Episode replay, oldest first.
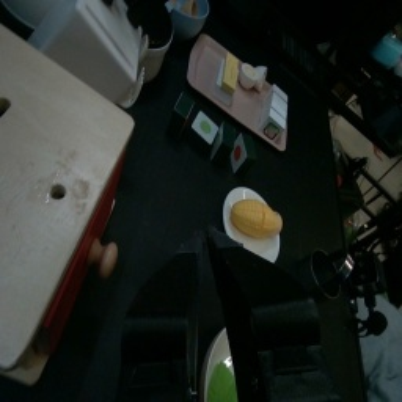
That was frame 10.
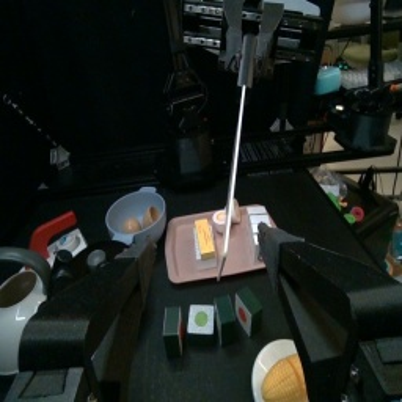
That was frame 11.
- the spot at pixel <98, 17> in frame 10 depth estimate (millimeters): 201
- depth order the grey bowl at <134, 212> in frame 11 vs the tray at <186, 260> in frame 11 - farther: grey bowl
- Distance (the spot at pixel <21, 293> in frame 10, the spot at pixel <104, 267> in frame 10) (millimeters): 69
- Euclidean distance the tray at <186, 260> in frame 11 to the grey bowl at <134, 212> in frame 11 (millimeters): 168
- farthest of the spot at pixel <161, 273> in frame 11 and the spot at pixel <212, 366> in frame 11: spot at pixel <161, 273> in frame 11
